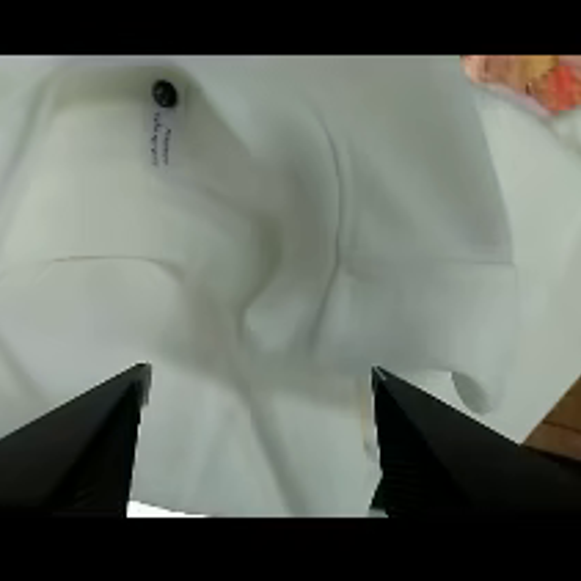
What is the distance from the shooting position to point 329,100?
1.020 ft

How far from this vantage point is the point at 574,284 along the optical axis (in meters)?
0.36

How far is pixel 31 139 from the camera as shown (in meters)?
0.29

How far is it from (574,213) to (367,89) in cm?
13.4

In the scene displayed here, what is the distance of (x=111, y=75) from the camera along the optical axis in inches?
11.46

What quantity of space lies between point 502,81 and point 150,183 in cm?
18.5

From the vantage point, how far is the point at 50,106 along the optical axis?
288 mm

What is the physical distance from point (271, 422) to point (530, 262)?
0.543 feet

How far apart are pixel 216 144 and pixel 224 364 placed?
112 mm

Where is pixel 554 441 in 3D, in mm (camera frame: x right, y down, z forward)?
(154, 89, 376)

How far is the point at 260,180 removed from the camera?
1.041 ft

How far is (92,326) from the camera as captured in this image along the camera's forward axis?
1.031 feet

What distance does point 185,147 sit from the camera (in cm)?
30.8

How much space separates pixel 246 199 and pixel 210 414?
11.5cm

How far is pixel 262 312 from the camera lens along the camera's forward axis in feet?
1.07

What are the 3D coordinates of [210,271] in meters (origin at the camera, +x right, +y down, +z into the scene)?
(-0.041, -0.010, 0.322)

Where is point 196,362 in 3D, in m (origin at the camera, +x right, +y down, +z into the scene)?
(-0.049, 0.038, 0.327)

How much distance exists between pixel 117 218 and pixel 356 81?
0.441ft
